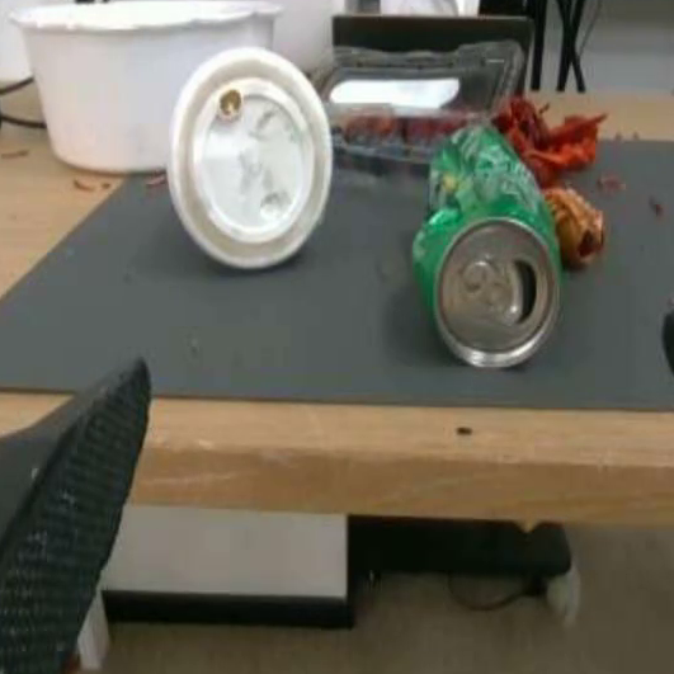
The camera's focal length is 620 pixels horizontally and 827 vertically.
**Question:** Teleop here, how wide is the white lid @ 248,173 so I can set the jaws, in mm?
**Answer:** I'd estimate 88 mm.

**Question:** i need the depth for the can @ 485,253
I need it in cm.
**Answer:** Looks like 26.1 cm.

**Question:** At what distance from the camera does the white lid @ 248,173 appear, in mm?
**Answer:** Close to 334 mm.

